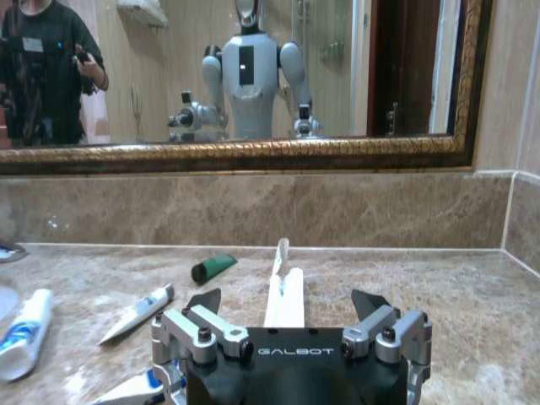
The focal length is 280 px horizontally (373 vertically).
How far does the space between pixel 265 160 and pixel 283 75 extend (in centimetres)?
91.6

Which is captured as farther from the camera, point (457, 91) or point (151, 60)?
point (151, 60)

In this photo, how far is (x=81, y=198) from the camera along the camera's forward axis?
25.10 inches

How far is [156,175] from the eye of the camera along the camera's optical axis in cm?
61.1

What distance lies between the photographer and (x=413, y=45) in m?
1.263

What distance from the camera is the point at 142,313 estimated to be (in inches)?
15.88

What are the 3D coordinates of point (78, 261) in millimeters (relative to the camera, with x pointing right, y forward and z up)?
(-413, 584, -86)

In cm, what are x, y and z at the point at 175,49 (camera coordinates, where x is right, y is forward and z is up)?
(-93.1, 262.6, 114.0)

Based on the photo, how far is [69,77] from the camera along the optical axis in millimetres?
1453

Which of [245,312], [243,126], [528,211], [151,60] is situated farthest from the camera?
[151,60]

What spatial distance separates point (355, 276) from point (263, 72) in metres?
1.034

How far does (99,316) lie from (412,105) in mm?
1370

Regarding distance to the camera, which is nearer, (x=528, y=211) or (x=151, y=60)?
(x=528, y=211)

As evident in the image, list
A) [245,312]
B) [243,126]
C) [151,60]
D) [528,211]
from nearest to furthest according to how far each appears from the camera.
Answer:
1. [245,312]
2. [528,211]
3. [243,126]
4. [151,60]

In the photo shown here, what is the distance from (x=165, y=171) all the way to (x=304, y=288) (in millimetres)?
361

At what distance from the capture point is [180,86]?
2.574m

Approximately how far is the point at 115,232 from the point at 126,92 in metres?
1.989

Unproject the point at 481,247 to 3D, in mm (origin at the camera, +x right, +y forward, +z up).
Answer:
(425, 557, -60)

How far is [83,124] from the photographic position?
1.754 metres

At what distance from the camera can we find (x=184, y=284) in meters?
0.496

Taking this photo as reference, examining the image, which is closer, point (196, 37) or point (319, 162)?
point (319, 162)

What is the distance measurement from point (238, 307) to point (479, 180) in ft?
1.636

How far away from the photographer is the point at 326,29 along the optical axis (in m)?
2.739
